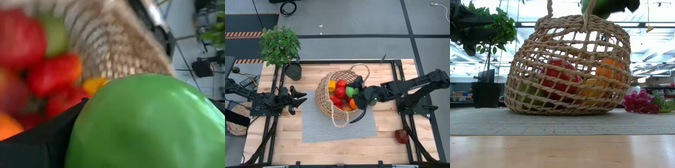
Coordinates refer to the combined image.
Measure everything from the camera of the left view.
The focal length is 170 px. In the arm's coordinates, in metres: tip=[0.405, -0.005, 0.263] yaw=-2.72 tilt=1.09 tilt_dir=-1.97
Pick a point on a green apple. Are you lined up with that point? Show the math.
Green apple: at (150, 121)
Spot straight below the gripper: (19, 113)
Offset right in the picture: about -0.031 m (as if seen from straight overhead; perspective puts the point's pixel right of the landing spot)
Offset up in the picture: about -0.011 m
Picture right, in the arm's axes = (cos(yaw), sin(yaw)) = (cos(-2.72), sin(-2.72)) = (-0.912, -0.409)
Picture up, in the arm's axes = (-sin(yaw), cos(yaw)) = (0.409, -0.912)
Move = offset right * picture right + offset up * picture up = -0.031 * (-0.912, -0.409) + (-0.011) * (0.409, -0.912) = (0.024, 0.023) m
Goal = tip + move = (0.405, -0.005) + (0.024, 0.023) = (0.429, 0.018) m
Length of the move = sqrt(0.024^2 + 0.023^2) = 0.033 m
Lined up (within 0.02 m)? 0.033 >= 0.02, so no
